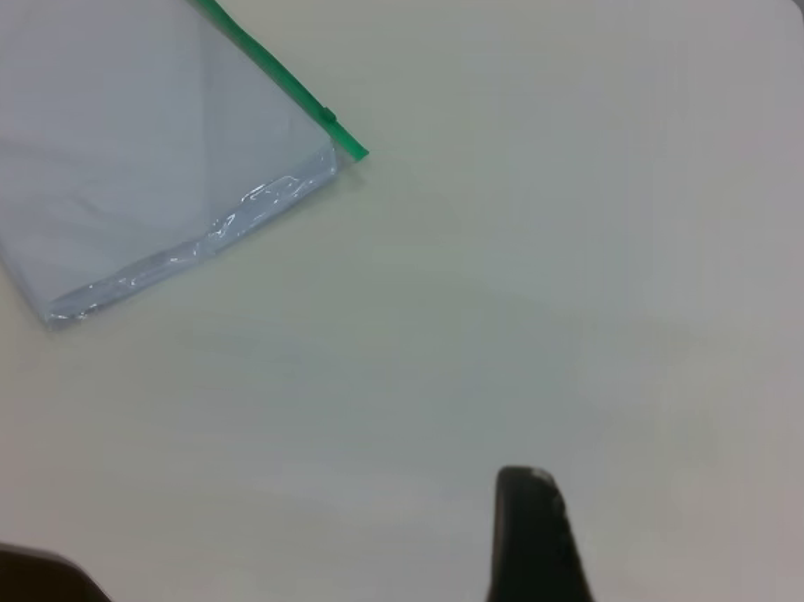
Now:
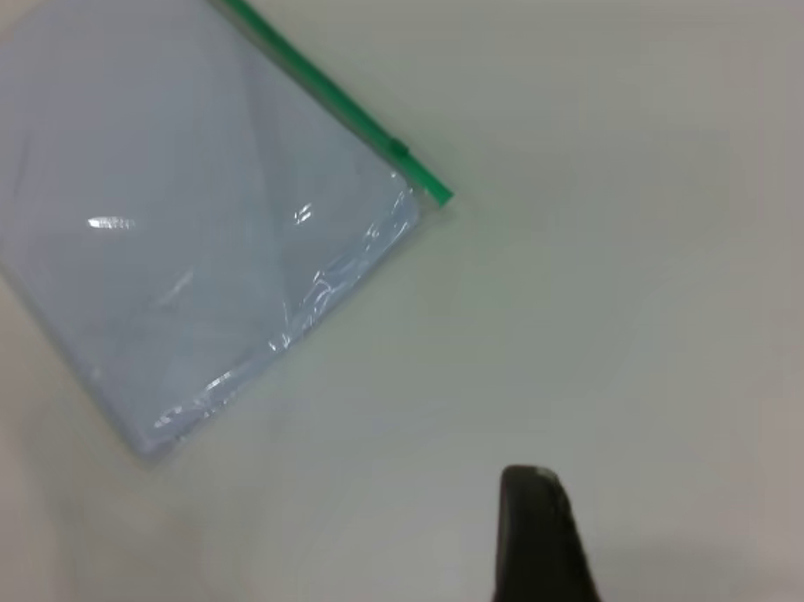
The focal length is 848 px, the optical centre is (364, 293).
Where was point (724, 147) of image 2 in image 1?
[590, 159]
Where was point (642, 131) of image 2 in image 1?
[527, 139]
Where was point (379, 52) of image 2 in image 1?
[322, 49]
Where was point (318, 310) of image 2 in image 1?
[235, 225]
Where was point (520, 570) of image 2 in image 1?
on the gripper
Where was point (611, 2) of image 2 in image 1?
[513, 49]
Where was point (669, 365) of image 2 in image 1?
[530, 306]
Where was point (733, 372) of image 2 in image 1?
[581, 317]
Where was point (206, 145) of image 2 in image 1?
[158, 89]
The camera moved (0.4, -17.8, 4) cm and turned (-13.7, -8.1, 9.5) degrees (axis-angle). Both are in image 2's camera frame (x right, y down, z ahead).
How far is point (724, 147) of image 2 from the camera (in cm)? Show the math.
In image 1: (590, 159)
Lens distortion: small
With the camera's turn undone = (590, 159) rotated by (13.7, 8.1, -9.5) degrees = (701, -126)
Disparity in y = -126 - 147 = -273 px
Pixels from centre = -126 - 293 = -419 px
Depth = (focal length × move down - pixels from centre × move ahead) / disparity = (848 × (-17.8) - (-419) × 4) / (-273) = (-15094.4 - (-1676)) / (-273) = -13418.4 / (-273) = 49.2 cm
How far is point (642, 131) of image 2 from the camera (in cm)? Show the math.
In image 1: (527, 139)
Lens distortion: small
With the camera's turn undone = (527, 139) rotated by (13.7, 8.1, -9.5) degrees = (625, -134)
Disparity in y = -134 - 131 = -265 px
Pixels from centre = -134 - 293 = -427 px
Depth = (focal length × move down - pixels from centre × move ahead) / disparity = (848 × (-17.8) - (-427) × 4) / (-265) = (-15094.4 - (-1708)) / (-265) = -13386.4 / (-265) = 50.5 cm
